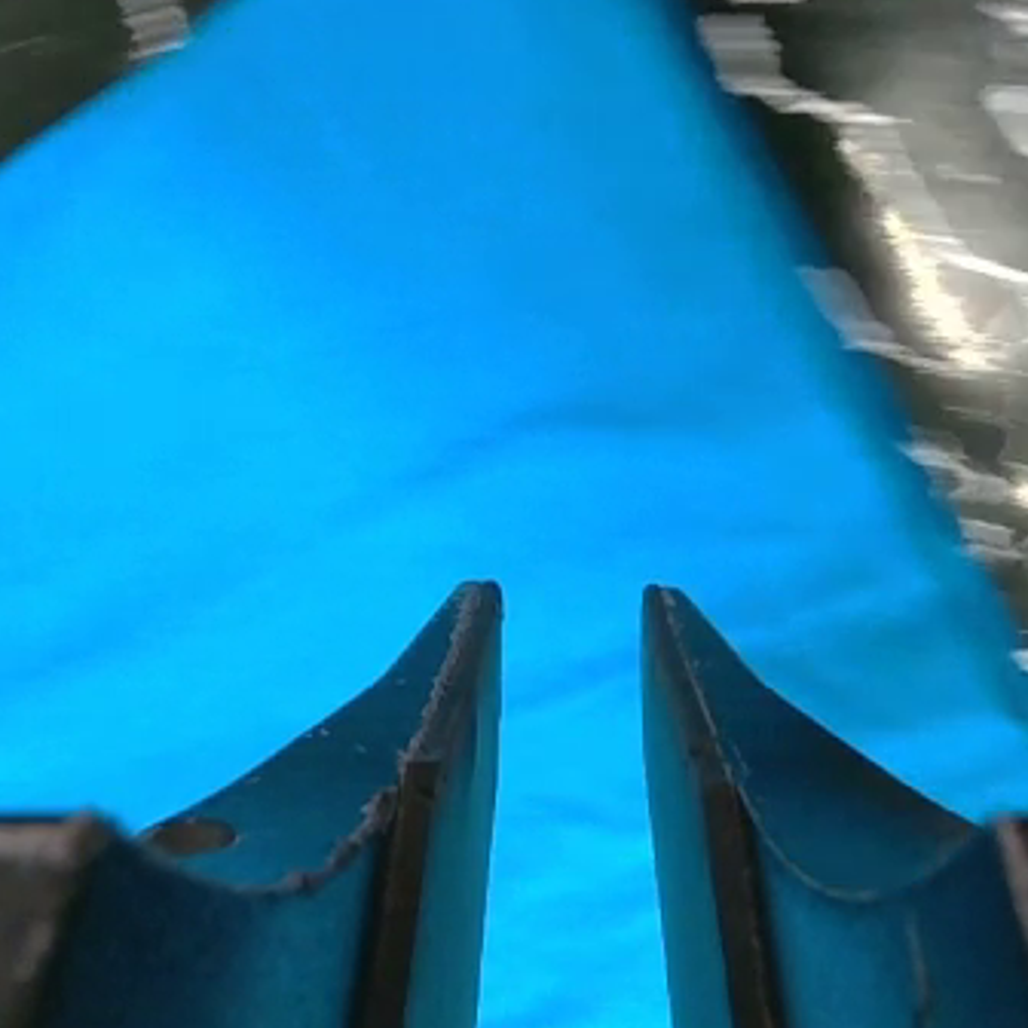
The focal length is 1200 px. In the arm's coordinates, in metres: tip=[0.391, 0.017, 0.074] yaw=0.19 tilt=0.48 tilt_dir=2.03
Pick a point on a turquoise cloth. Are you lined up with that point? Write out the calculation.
Turquoise cloth: pixel (396, 298)
Spot straight below the gripper: (621, 427)
Offset right in the image: about -0.037 m
Offset up in the image: about 0.022 m
Image right, in the arm's axes = (cos(yaw), sin(yaw)) = (cos(0.19), sin(0.19)) = (0.982, 0.189)
Image up, in the arm's axes = (-sin(yaw), cos(yaw)) = (-0.189, 0.982)
Move = offset right * image right + offset up * image up = -0.037 * (0.982, 0.189) + 0.022 * (-0.189, 0.982) = (-0.040, 0.015) m
Target = tip + move = (0.391, 0.017) + (-0.040, 0.015) = (0.351, 0.032) m
Distance to move = sqrt((-0.040)^2 + 0.015^2) = 0.043 m
Lined up (within 0.02 m)? 0.043 >= 0.02, so no
